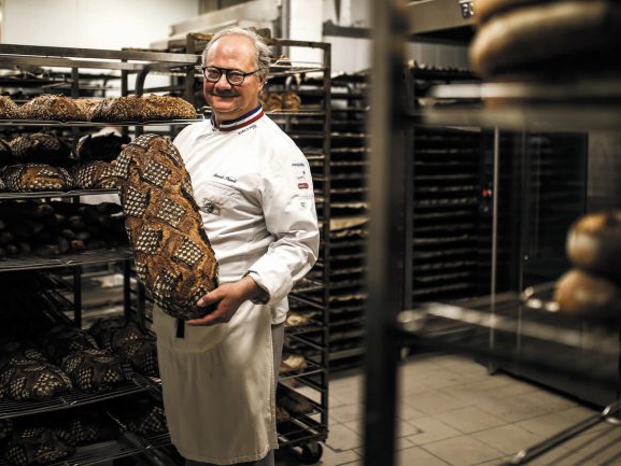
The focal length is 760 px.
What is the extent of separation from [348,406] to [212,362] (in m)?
1.96

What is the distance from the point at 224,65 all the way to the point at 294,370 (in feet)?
5.44

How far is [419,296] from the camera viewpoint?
5041 mm

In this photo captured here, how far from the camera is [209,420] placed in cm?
242

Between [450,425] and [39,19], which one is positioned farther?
[39,19]

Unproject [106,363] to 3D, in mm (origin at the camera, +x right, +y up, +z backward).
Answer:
(-762, -486, -2843)

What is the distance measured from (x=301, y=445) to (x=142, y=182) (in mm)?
1663

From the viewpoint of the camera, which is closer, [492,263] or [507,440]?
[507,440]

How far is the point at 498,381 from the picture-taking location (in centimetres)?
465

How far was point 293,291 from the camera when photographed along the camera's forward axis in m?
3.52

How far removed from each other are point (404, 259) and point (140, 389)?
2.29 metres

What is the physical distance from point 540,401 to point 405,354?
1.04m

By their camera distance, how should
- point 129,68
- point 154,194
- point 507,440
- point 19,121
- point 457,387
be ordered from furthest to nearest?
point 457,387 > point 507,440 > point 129,68 > point 19,121 > point 154,194

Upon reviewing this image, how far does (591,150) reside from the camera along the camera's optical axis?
4.01 meters

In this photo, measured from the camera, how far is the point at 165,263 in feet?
7.01

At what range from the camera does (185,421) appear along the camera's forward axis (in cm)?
245

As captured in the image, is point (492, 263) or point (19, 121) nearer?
point (19, 121)

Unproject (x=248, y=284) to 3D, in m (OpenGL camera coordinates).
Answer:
(-0.18, -0.15, -2.22)

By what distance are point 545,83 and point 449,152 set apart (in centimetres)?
405

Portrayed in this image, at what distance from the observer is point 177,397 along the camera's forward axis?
246cm

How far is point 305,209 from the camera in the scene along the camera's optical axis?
238 centimetres

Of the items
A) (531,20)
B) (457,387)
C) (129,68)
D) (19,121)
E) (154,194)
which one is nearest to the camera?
(531,20)

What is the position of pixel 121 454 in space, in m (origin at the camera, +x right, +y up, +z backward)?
(-0.71, -0.83, -2.85)
